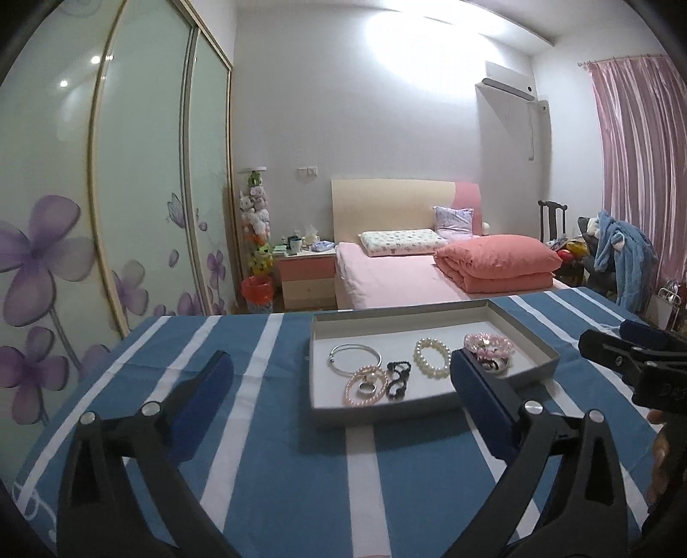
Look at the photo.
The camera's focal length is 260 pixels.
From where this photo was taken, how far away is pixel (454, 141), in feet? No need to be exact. 7
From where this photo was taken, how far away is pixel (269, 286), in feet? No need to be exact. 7
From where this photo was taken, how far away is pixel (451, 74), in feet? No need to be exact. 6
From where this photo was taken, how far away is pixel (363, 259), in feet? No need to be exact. 6
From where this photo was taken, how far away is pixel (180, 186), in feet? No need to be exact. 4
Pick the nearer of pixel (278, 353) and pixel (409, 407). pixel (409, 407)
